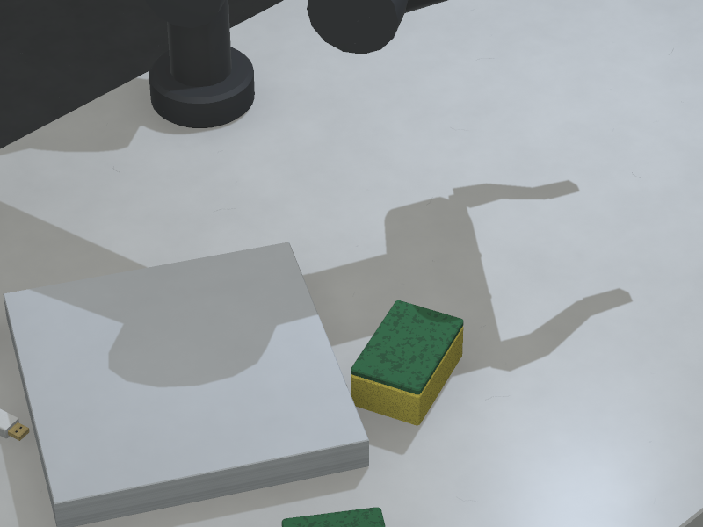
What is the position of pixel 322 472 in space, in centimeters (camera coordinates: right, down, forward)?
(-2.2, 16.0, 167.3)

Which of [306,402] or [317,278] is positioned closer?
[306,402]

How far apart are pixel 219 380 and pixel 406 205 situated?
296 millimetres

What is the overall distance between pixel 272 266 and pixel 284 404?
0.16 metres

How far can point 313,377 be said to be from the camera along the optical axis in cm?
171.7

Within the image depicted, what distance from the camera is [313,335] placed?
175.4 cm

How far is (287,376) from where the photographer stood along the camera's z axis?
5.638 feet

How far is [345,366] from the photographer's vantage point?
5.805 ft

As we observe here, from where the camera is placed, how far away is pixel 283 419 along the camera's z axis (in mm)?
1682

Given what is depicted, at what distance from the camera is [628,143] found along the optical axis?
1.99 m

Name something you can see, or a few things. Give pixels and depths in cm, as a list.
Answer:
- USB stick [11,426]: 170.8 cm
- sponge [407,362]: 171.4 cm

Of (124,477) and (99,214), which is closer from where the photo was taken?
(124,477)

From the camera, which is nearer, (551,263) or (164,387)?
(164,387)

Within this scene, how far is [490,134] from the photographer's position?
2003 mm

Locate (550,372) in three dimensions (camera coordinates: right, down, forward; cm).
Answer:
(16.0, 8.8, 176.3)

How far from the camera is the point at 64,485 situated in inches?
64.18

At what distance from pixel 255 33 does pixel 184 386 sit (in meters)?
0.53

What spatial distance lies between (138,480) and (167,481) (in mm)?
22
